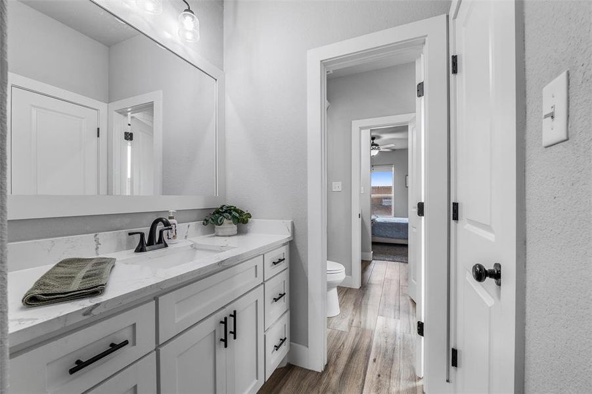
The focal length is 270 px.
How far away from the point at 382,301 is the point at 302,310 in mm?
1333

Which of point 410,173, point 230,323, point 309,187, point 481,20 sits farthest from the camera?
point 410,173

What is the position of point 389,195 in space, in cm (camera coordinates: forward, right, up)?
(807, 283, 5)

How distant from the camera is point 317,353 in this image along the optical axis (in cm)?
169

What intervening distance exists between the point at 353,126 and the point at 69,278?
9.74 feet

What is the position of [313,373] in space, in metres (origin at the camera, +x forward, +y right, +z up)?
(1.67, 0.11, -1.11)

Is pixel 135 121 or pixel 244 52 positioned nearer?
pixel 135 121

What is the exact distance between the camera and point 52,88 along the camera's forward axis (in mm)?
1099

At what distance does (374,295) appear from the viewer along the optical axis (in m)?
2.88

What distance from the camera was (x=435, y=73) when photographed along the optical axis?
1.38m

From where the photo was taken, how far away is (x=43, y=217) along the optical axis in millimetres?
1053

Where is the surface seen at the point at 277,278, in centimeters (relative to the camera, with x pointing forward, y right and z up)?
(159, -11, -49)

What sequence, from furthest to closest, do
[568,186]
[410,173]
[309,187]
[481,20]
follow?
1. [410,173]
2. [309,187]
3. [481,20]
4. [568,186]

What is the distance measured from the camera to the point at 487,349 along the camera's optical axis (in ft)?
2.83

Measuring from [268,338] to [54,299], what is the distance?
3.52 feet

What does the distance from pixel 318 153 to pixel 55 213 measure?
1.32m

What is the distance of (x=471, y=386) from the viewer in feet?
3.48

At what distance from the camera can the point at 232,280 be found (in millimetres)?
1198

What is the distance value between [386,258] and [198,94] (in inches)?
154

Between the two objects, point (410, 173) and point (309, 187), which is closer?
point (309, 187)

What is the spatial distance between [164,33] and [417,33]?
144cm

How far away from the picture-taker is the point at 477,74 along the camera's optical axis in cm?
99

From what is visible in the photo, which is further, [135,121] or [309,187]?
[309,187]
